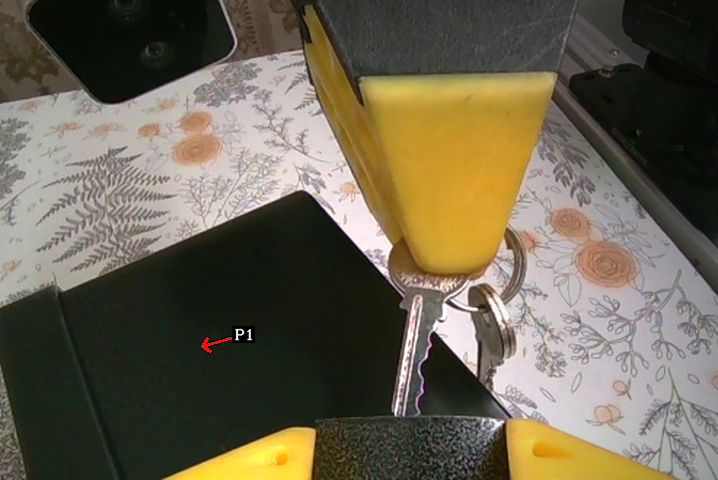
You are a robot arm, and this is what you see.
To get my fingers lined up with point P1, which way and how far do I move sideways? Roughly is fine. Approximately 5 cm left.
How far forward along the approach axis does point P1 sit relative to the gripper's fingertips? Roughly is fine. Close to 4 cm.
